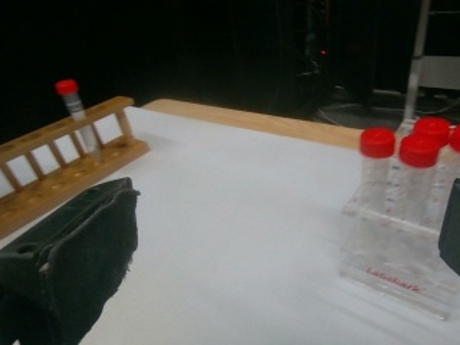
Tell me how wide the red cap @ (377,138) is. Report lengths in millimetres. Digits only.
19

